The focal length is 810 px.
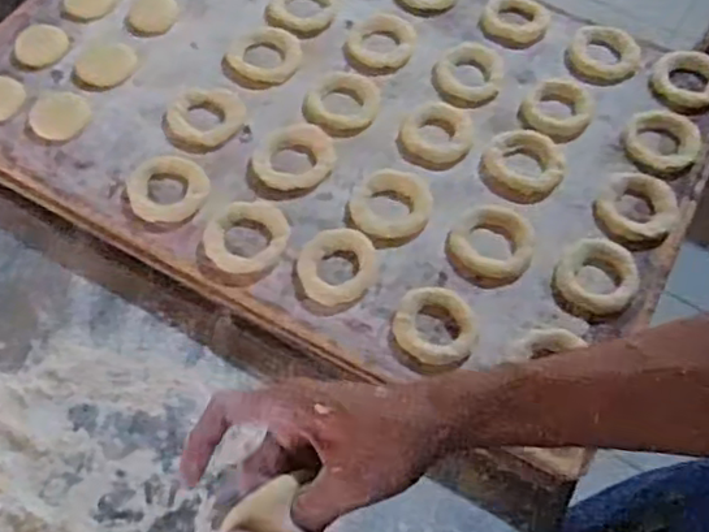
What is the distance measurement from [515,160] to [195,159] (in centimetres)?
26.3

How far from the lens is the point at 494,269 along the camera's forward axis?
2.011 feet

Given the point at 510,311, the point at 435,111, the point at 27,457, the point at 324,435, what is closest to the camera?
the point at 324,435

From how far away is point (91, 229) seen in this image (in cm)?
62.8

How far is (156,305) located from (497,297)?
262 mm

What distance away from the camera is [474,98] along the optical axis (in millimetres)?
709

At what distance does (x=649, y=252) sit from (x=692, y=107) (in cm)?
17.4

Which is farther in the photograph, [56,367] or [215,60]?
[215,60]

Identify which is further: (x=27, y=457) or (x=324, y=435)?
(x=27, y=457)

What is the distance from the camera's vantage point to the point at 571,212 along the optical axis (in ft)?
2.130

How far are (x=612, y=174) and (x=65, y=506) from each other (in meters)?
0.480

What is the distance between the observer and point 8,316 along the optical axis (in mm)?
611

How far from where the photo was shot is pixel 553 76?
0.720 meters

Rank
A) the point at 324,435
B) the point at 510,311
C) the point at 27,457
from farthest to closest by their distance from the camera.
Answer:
the point at 510,311 → the point at 27,457 → the point at 324,435

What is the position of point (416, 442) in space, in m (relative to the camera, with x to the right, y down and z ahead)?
(0.032, 0.092, 0.429)

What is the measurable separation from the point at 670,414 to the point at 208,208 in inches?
14.38

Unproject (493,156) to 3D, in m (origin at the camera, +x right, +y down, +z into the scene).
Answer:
(0.115, -0.091, 0.669)

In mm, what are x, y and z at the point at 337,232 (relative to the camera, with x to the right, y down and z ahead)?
(-13, -26, 612)

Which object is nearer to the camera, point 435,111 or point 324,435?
point 324,435

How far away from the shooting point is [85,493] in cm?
54.6

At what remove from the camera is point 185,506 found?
1.797 feet

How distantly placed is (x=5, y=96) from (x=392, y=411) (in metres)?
0.445

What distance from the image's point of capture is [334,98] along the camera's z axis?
2.277 ft
